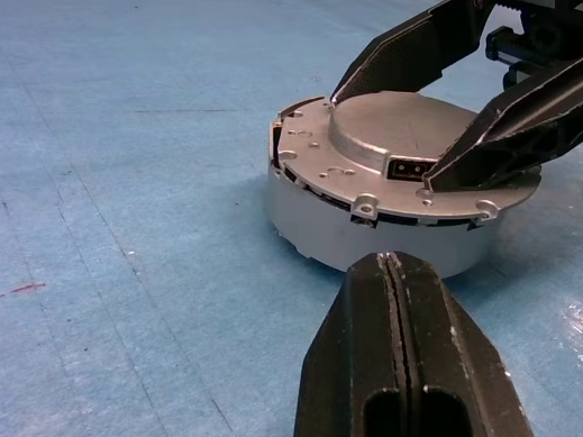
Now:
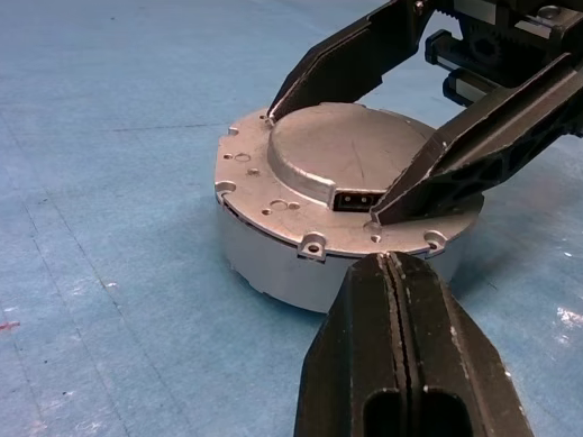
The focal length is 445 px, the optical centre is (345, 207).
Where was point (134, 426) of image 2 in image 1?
[150, 383]
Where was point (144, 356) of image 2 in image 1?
[161, 320]
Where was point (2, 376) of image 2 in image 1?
[29, 331]
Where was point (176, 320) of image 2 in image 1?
[193, 289]
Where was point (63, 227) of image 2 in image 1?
[86, 198]
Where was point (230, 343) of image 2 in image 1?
[244, 312]
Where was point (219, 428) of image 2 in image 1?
[231, 389]
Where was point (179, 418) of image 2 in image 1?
[193, 378]
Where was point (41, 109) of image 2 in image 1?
[66, 89]
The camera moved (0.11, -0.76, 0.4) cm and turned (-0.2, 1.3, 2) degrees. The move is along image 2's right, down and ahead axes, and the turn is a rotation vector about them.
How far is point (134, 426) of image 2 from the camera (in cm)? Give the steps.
Same point in image 1: (150, 383)
Lens distortion: small
Corrected for the turn = (150, 383) rotated by (0.2, -1.3, -2) degrees = (144, 390)
Shift in y = 390 - 426 = -36 px
Pixels from centre = 390 - 207 = 183 px
Depth = (focal length * move down - pixels from centre * move ahead) / shift = (445 * (-0.76) - 183 * 0.4) / (-36) = (-338.2 - 73.2) / (-36) = -411.4 / (-36) = 11.4 cm
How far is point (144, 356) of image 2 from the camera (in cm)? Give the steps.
Same point in image 1: (161, 320)
Lens distortion: small
Corrected for the turn = (161, 320) rotated by (0.2, -1.3, -2) degrees = (153, 326)
Shift in y = 326 - 356 = -30 px
Pixels from centre = 326 - 207 = 119 px
Depth = (focal length * move down - pixels from centre * move ahead) / shift = (445 * (-0.76) - 119 * 0.4) / (-30) = (-338.2 - 47.6) / (-30) = -385.8 / (-30) = 12.9 cm
